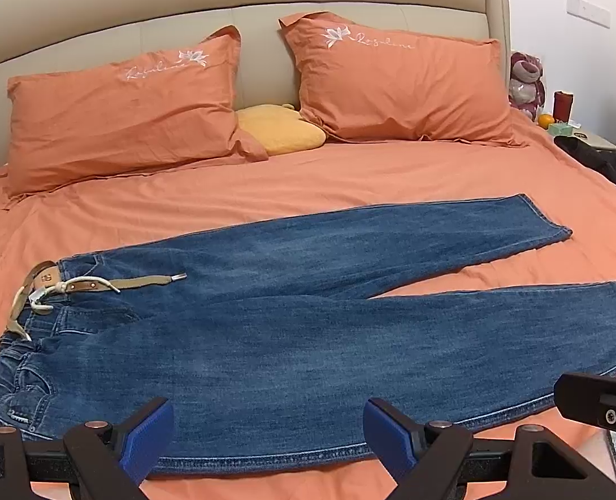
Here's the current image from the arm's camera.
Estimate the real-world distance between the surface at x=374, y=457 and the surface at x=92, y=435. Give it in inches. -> ~13.9 inches
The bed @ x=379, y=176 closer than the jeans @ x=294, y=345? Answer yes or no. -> no
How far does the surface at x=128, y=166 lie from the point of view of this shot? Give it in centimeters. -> ~97.5 centimeters
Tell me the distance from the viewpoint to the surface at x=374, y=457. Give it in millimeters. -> ~372 millimeters
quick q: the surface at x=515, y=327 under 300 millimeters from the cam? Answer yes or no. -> no
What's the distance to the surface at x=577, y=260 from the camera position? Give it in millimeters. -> ~666 millimeters
